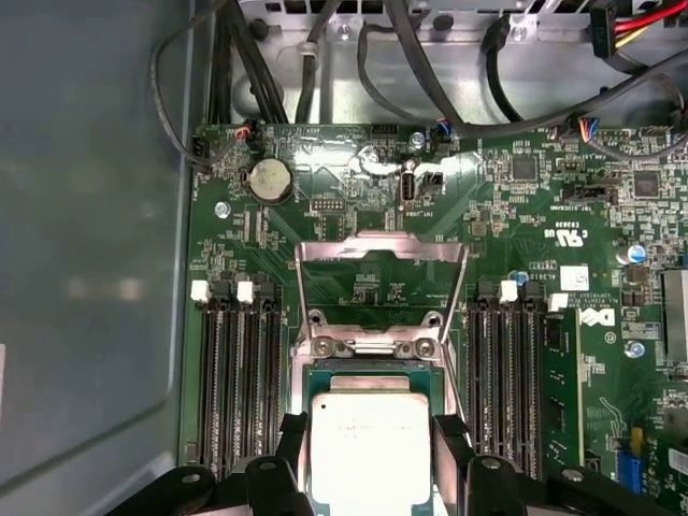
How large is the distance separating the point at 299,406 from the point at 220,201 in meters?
0.105

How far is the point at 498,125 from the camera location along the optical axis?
0.653ft

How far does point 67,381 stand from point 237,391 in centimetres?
8.3

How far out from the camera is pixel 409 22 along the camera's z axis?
0.143 m

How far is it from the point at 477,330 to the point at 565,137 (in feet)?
0.334

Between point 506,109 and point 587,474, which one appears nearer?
point 587,474

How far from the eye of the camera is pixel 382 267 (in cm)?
20.2

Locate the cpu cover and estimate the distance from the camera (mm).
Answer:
(382, 241), 147 mm

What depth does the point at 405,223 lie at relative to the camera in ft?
0.669

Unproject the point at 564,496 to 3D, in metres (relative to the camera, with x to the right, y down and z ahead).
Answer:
(0.052, 0.055, 0.099)

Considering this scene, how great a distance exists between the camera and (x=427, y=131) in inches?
8.22

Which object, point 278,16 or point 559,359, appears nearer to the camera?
point 559,359

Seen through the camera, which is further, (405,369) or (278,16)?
(278,16)

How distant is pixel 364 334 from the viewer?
193 millimetres

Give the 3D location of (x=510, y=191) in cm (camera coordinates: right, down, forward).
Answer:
(8.0, -3.5, 20.4)

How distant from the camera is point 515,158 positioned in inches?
8.08

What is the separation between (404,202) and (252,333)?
0.094 metres

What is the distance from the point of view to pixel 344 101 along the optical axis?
22.5 cm
